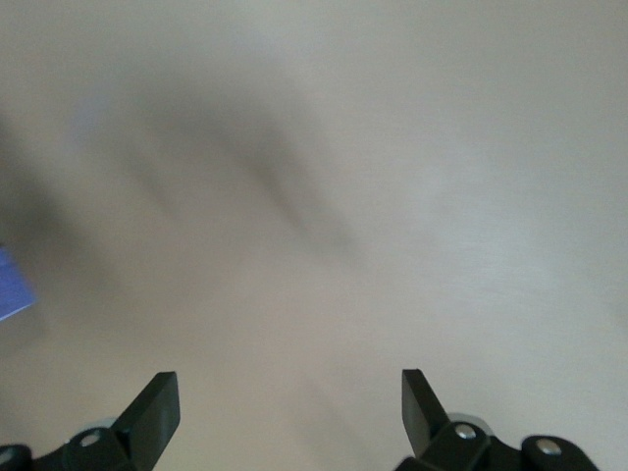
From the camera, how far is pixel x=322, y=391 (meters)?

It's 0.342m away.

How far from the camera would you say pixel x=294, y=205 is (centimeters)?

I'd estimate 30.9cm.

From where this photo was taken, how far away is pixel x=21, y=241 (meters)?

Looks like 0.337m.

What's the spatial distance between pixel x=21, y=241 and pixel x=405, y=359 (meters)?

approx 0.357m

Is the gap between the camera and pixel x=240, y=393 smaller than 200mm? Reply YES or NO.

NO

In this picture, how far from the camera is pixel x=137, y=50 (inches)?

I'd estimate 11.5in.

